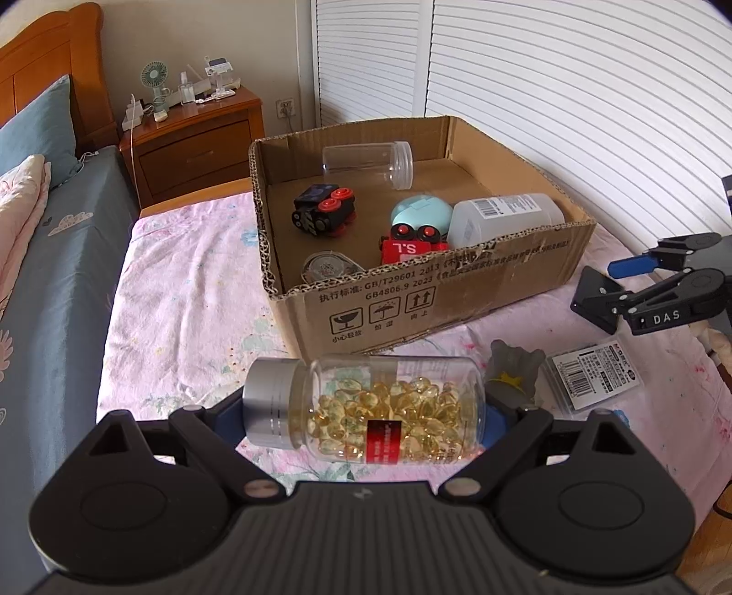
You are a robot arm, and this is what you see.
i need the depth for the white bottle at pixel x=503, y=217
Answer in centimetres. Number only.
22.0
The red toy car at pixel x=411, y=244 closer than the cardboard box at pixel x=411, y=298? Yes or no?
No.
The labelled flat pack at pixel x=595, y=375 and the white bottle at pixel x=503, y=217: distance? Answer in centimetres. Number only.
14.0
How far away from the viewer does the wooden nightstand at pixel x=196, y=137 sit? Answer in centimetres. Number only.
87.9
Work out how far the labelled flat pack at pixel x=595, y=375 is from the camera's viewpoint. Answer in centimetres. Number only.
21.1
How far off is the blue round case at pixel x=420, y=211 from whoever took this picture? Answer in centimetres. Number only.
28.0
